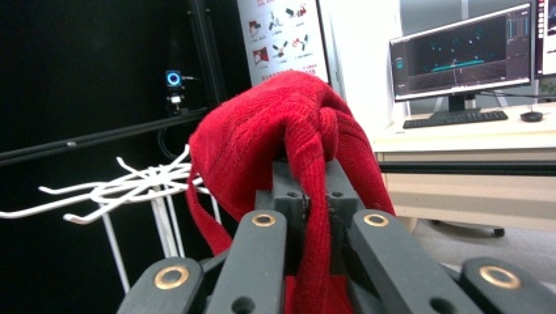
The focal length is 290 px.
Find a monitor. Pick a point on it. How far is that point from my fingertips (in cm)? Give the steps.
Where the fingertips would meet: pixel (300, 173), depth ≈ 11.2 cm
Monitor: pixel (458, 55), depth ≈ 134.0 cm
Forward = object depth − fingertip depth = 134.0 − 11.2 = 122.8 cm
Right of the fingertips ≈ 84.7 cm
Down from the fingertips ≈ -48.7 cm
Distance = √(forward² + right² + down²) = √(122.8² + 84.7² + (-48.7)²) = 156.9 cm
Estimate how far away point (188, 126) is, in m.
1.439
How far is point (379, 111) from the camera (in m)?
1.455
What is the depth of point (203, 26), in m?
1.406
